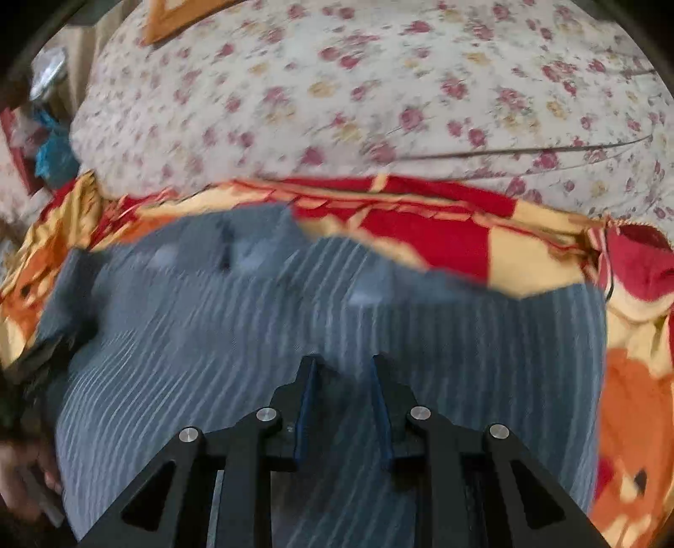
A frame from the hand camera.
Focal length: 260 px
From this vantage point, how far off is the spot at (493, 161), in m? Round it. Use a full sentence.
The picture puts the spot at (493, 161) at a depth of 0.20 m.
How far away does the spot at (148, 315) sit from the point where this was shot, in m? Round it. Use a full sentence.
The estimated depth of the spot at (148, 315) from the camera is 0.15 m.
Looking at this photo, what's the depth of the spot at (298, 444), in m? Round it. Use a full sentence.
From the lens, the spot at (298, 444) is about 0.07 m away.
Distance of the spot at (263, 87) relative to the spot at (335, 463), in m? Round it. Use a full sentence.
The spot at (335, 463) and the spot at (263, 87) are 0.36 m apart.
